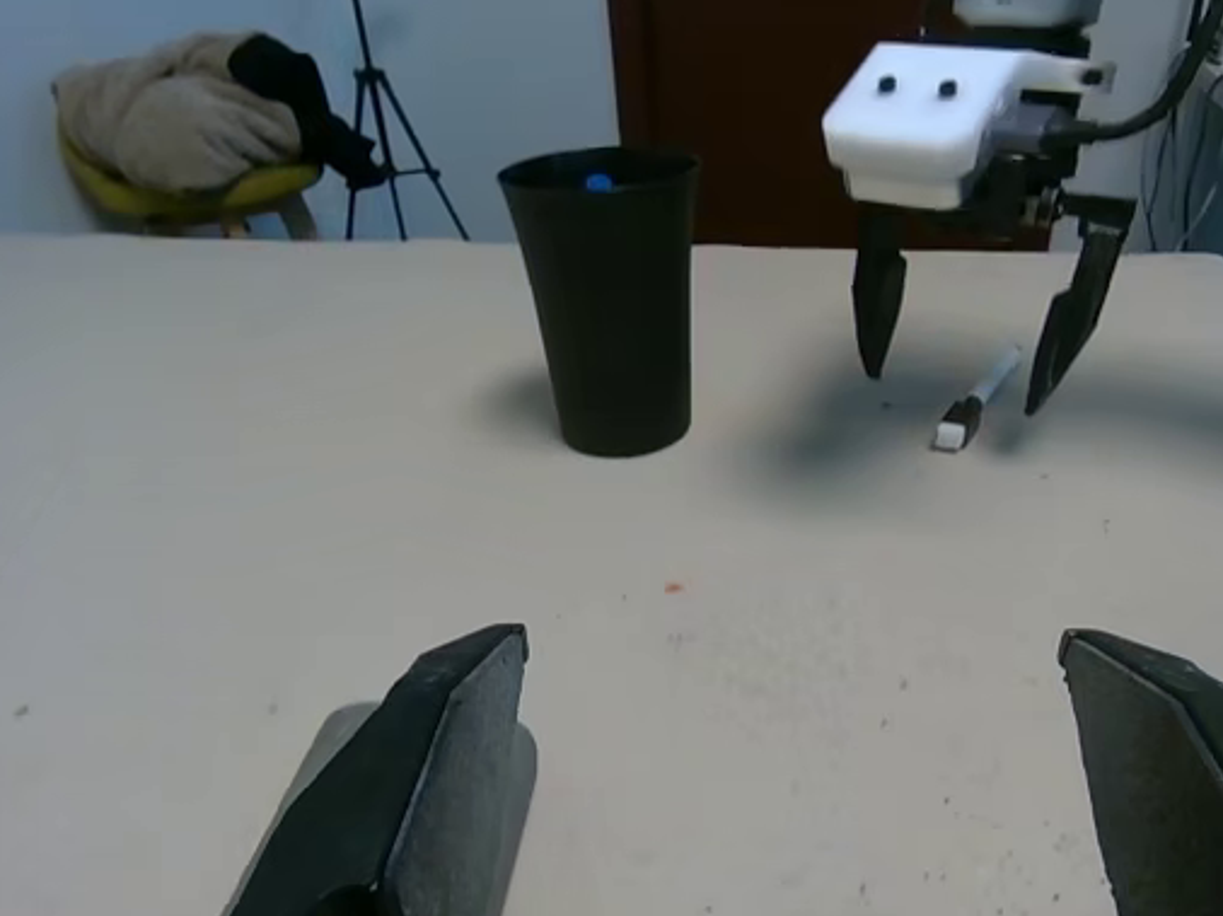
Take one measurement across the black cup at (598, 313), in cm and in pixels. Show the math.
Real size: about 13.0 cm
Edges: (598, 148), (598, 455)
Size in pixels = 455 - 148 = 307 px
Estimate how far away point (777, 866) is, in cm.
22.7
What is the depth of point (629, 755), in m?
0.261
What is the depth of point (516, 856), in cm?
23.4
